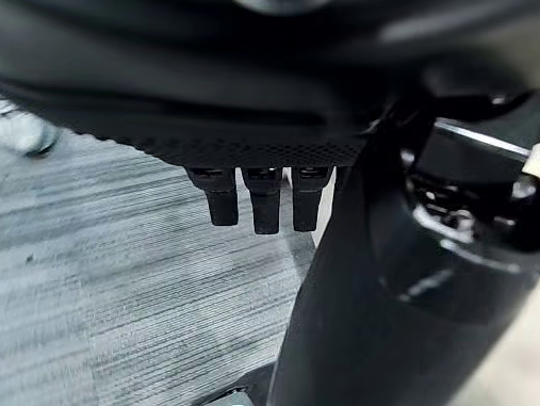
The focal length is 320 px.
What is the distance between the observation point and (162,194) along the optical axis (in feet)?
2.24

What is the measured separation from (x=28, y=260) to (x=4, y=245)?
51 millimetres

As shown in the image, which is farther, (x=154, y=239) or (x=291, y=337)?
(x=154, y=239)

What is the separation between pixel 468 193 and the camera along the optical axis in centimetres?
5.8

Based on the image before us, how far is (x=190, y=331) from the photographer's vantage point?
59.8 cm

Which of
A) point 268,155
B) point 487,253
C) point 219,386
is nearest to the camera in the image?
point 487,253

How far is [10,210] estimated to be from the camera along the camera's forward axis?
64.0 centimetres

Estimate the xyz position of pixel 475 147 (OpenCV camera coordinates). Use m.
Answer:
(0.036, -0.010, 0.053)

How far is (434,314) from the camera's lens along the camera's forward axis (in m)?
0.06

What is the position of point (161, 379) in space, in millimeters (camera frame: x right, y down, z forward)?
(-183, 301, 572)

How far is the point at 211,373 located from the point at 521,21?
25.22 inches

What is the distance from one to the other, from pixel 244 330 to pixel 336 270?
1.916 ft

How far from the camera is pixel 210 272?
2.088 ft

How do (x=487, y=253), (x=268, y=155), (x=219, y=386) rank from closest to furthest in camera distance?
(x=487, y=253) < (x=268, y=155) < (x=219, y=386)

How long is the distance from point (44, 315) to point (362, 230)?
0.69 meters

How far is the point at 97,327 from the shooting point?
589mm

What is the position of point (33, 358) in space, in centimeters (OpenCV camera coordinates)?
(-38.6, 25.5, 56.7)

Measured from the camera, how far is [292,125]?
2.49 inches

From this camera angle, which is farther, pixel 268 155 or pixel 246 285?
pixel 246 285

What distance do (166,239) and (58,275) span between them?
187mm

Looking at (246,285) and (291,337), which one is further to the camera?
(246,285)

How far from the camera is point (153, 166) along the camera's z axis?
70.1 centimetres

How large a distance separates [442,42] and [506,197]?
31mm
